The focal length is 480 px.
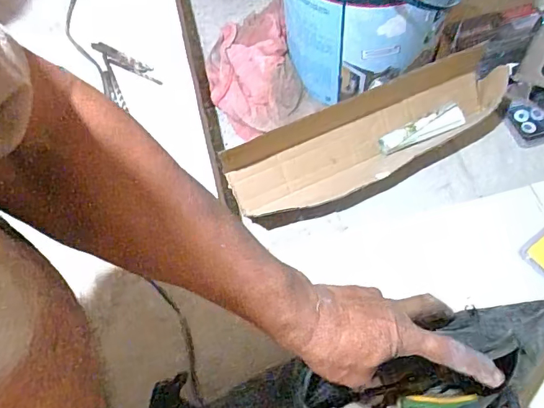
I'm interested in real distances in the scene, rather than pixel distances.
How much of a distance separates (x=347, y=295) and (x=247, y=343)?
18.8 centimetres

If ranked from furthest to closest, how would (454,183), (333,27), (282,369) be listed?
(454,183), (333,27), (282,369)

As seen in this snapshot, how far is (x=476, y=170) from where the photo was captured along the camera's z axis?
2.620 feet

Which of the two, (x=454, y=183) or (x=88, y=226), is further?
(x=454, y=183)

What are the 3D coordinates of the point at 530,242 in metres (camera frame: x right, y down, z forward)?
(0.322, 0.048, 0.594)

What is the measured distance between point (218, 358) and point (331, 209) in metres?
0.317

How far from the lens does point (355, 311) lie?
0.387m

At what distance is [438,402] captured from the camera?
1.571ft

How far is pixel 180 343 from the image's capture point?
56.4cm

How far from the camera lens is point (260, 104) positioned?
33.97 inches

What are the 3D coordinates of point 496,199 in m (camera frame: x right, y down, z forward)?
(0.296, -0.005, 0.626)

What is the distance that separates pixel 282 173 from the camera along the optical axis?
30.25 inches

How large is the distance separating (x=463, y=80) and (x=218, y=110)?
1.418 feet

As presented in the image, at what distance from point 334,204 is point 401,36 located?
0.899 feet

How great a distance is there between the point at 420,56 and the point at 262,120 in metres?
0.289

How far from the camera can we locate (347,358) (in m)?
0.373

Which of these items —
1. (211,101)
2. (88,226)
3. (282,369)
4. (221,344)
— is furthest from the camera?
(211,101)

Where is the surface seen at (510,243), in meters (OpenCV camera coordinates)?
(0.300, 0.050, 0.599)

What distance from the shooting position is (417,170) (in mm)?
797

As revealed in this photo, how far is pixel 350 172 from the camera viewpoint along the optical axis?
78.6 cm

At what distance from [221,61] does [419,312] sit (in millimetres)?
642

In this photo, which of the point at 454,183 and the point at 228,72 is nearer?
the point at 454,183

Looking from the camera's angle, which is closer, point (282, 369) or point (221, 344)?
point (282, 369)
